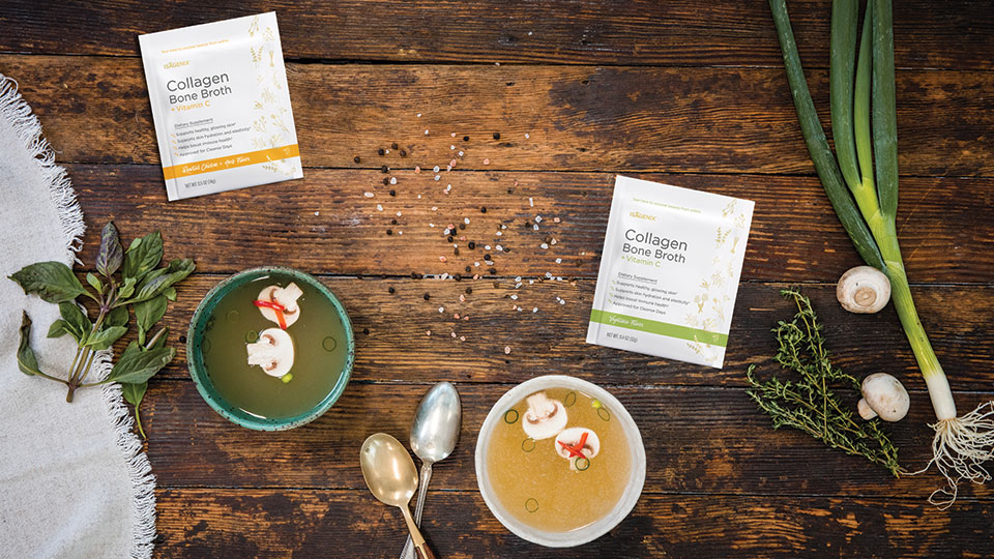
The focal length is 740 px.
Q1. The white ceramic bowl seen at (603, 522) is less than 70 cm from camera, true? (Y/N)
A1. Y

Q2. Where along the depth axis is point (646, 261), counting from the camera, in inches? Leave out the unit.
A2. 22.9

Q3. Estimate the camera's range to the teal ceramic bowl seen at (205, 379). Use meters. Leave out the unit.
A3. 0.535

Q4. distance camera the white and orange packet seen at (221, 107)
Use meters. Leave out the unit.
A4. 0.576

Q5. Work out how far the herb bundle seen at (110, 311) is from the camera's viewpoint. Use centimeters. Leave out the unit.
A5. 57.4

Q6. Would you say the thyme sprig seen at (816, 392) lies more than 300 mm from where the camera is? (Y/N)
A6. Y

